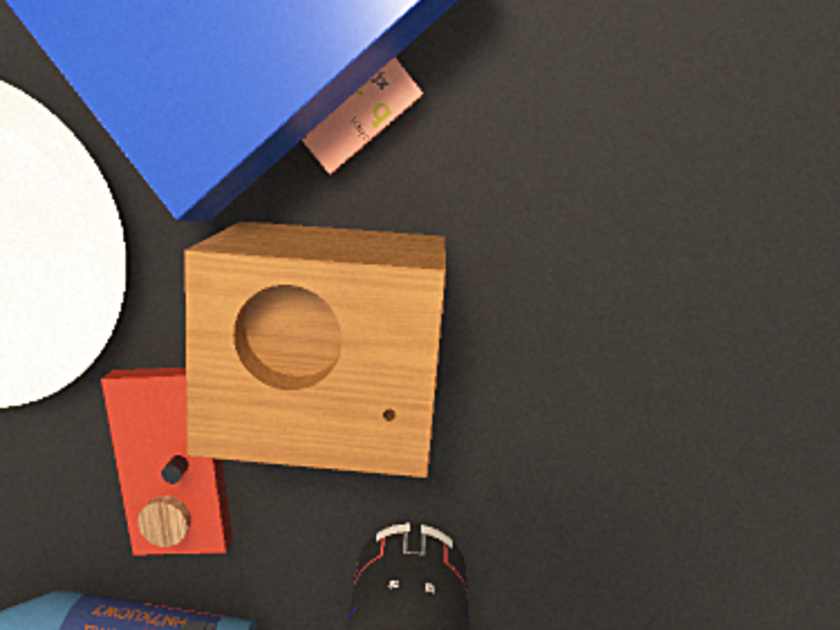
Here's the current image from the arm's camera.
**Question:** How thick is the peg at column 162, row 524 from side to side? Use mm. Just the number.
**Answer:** 23

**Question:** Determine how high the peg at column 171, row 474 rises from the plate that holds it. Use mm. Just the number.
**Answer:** 11

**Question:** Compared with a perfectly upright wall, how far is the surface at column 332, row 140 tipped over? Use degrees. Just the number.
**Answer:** 90

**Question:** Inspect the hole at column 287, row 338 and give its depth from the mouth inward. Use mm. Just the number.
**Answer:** 16

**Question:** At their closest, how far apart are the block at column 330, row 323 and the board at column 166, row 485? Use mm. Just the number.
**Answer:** 13

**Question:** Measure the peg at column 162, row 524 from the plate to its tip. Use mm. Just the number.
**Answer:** 7

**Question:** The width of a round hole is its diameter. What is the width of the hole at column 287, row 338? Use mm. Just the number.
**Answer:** 38

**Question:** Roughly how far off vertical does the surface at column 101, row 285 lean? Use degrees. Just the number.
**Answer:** 59

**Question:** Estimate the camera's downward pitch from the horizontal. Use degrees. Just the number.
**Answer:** 76

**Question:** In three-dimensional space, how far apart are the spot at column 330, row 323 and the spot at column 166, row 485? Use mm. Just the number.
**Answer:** 135

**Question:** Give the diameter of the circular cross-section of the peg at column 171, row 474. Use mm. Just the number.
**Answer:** 9

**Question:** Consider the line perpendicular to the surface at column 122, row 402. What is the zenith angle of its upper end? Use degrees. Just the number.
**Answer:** 0

